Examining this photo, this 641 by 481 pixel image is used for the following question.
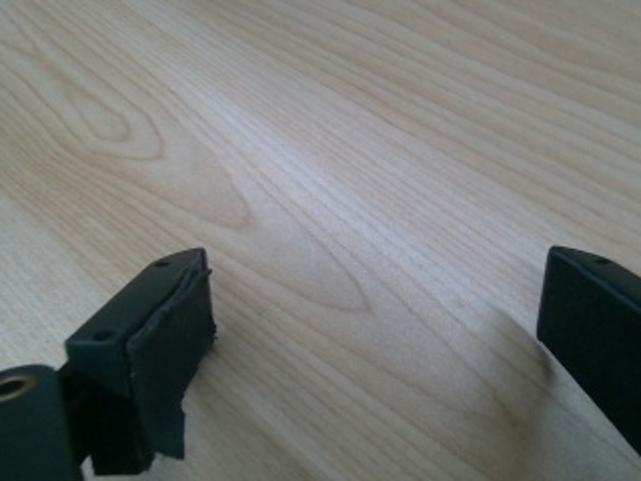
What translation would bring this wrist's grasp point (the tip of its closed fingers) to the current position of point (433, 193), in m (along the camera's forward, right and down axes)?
(0.013, 0.019, -0.020)

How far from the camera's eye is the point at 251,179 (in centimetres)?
12.8

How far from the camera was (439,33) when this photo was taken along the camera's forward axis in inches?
6.36

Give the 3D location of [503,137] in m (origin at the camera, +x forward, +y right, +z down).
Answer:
(0.136, 0.059, -0.033)

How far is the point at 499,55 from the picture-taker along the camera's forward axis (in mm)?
155

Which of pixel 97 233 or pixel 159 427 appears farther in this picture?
pixel 97 233

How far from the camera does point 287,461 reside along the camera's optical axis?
91mm

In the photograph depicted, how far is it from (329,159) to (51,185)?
8.0 cm

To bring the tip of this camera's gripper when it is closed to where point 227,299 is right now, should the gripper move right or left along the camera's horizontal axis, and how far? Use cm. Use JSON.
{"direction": "left", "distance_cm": 3.7}

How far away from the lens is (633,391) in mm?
63

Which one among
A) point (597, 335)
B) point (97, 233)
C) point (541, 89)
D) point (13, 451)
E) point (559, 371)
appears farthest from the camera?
point (541, 89)

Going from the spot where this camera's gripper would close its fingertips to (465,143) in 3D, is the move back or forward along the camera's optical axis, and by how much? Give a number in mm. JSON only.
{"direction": "forward", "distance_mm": 23}

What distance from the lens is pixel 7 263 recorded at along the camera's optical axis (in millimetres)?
115

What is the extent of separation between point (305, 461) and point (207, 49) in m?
0.14

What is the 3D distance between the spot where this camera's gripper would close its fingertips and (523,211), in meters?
0.05

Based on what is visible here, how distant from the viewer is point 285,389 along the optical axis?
3.87 inches

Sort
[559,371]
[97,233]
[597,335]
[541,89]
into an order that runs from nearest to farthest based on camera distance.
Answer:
[597,335] → [559,371] → [97,233] → [541,89]

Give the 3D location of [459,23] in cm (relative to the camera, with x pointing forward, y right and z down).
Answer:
(16.5, 5.4, -8.4)

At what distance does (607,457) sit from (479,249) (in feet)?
0.18

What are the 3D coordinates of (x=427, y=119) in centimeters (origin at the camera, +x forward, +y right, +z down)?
(14.0, 3.5, -3.9)

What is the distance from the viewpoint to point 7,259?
0.378ft

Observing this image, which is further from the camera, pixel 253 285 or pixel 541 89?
pixel 541 89

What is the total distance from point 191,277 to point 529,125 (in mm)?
118

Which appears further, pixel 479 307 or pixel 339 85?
pixel 339 85

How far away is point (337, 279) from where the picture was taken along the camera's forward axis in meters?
0.11

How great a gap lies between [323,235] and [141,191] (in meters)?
0.05

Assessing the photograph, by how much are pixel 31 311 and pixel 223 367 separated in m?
0.05
